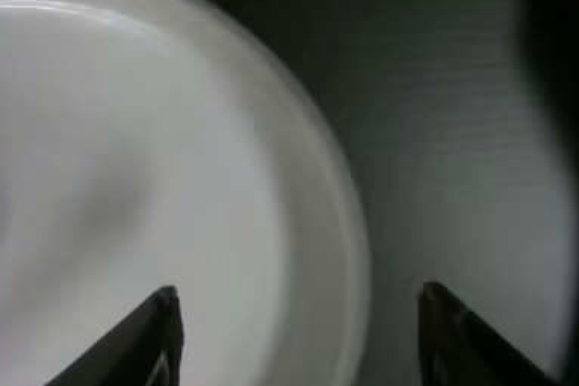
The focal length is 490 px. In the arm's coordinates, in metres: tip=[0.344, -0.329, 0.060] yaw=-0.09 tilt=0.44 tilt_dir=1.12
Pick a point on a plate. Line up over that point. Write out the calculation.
Plate: at (46, 167)
Spot straight below the gripper: (267, 235)
Offset right in the image ≈ -0.065 m
Offset up in the image ≈ 0.022 m
Image right, in the arm's axes = (cos(yaw), sin(yaw)) = (cos(-0.09), sin(-0.09)) = (0.996, -0.090)
Image up, in the arm's axes = (-sin(yaw), cos(yaw)) = (0.090, 0.996)
Move = offset right × image right + offset up × image up = -0.065 × (0.996, -0.090) + 0.022 × (0.090, 0.996) = (-0.063, 0.028) m
New position = tip + move = (0.344, -0.329) + (-0.063, 0.028) = (0.281, -0.301) m
Length of the move = √((-0.063)² + 0.028²) = 0.069 m
Already lined up (within 0.02 m)? 0.069 ≥ 0.02, so no
